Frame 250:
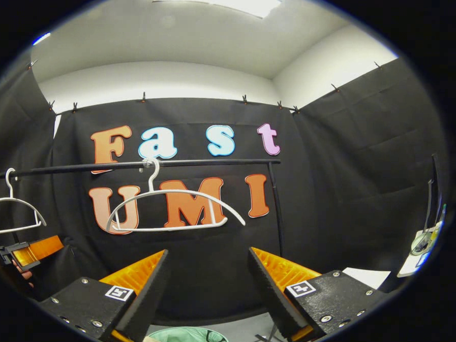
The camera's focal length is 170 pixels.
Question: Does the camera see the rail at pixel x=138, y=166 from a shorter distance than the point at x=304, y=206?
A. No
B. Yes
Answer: B. Yes

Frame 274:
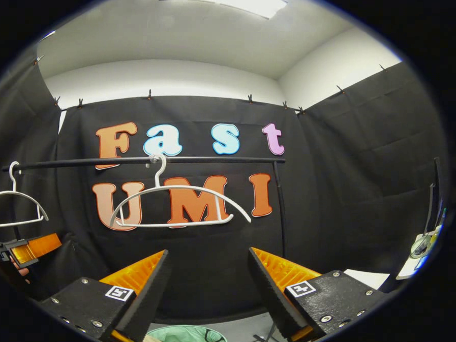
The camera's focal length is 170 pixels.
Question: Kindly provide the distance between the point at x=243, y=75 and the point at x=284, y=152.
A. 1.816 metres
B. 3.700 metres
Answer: A. 1.816 metres

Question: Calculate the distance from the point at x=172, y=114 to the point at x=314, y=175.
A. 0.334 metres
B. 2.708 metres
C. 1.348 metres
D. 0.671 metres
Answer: C. 1.348 metres

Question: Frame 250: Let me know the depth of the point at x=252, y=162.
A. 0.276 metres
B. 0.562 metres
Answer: B. 0.562 metres

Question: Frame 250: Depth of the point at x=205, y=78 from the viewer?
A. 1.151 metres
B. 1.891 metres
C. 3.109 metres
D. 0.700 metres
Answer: B. 1.891 metres

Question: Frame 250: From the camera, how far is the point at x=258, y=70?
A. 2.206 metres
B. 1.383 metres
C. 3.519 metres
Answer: A. 2.206 metres

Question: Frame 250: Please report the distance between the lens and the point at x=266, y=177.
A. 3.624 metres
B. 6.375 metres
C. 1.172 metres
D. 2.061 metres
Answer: C. 1.172 metres

